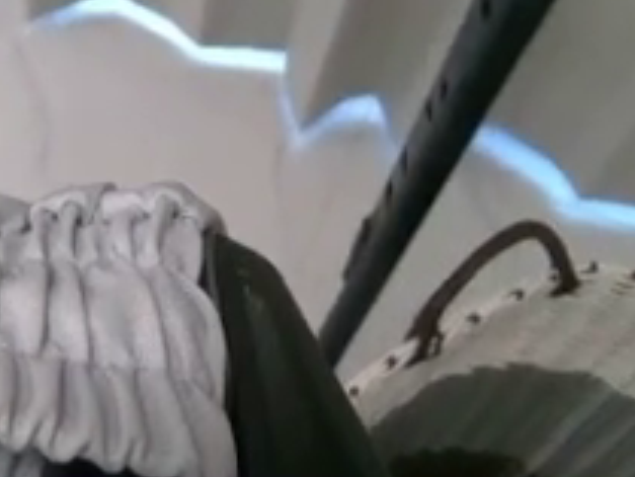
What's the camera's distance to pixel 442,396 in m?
around 0.88 m
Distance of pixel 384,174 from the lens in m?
around 1.41 m
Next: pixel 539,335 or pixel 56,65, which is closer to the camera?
pixel 539,335
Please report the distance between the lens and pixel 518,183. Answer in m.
around 1.45 m
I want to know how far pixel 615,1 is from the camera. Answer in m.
around 1.22 m
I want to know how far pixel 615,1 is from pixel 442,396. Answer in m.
around 0.57 m
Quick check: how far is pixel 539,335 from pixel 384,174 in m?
around 0.60 m
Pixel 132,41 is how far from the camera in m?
around 1.44 m
